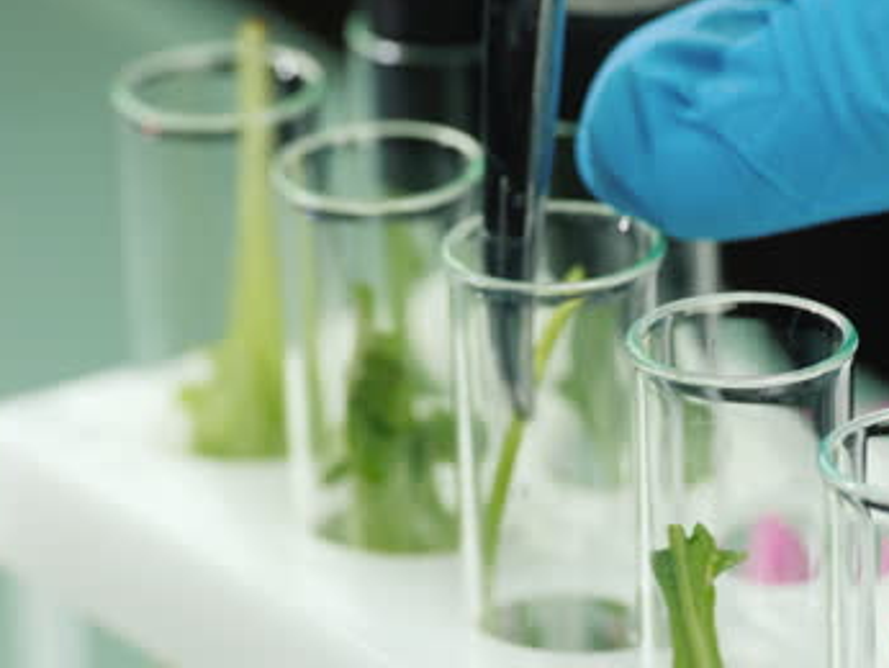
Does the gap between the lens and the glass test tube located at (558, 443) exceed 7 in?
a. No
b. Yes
b
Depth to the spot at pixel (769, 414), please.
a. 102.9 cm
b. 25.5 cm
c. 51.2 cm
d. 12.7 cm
b
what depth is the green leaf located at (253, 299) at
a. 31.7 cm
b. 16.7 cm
a
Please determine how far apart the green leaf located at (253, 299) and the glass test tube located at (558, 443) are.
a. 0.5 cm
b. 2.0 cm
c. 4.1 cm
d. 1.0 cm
c
